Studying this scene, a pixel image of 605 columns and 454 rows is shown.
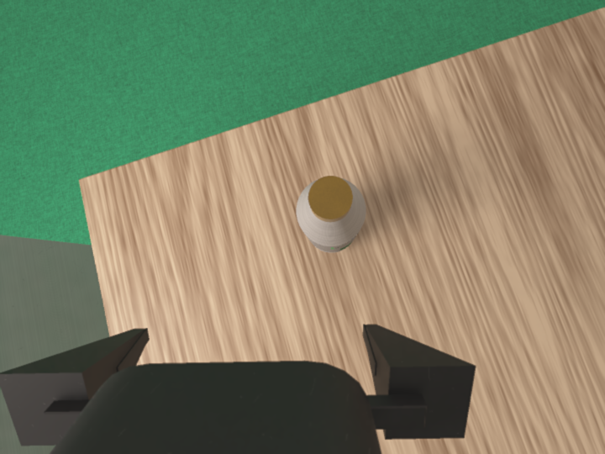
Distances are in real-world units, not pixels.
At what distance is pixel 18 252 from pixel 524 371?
74.9cm

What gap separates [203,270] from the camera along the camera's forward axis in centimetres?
38.7

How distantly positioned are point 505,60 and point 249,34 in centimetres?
118.0

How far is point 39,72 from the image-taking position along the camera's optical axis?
1388mm

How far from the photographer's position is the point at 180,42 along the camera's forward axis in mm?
1346

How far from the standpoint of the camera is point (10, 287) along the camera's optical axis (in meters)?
0.532

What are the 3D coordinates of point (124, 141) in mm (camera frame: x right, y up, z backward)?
(-696, 334, -1310)

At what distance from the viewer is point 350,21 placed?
1.291 metres

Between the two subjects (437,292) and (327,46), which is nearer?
(437,292)

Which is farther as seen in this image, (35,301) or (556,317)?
(35,301)

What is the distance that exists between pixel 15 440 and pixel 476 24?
65.94 inches

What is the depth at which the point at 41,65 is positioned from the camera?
1391mm

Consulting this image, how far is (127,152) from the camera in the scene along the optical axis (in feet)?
4.275

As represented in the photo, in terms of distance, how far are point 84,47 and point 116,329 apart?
1.485m

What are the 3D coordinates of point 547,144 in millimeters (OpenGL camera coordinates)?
(272, 92, -371)

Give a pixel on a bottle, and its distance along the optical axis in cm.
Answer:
(331, 208), 22.3 cm

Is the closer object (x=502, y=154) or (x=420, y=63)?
(x=502, y=154)

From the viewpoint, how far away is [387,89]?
1.300 feet
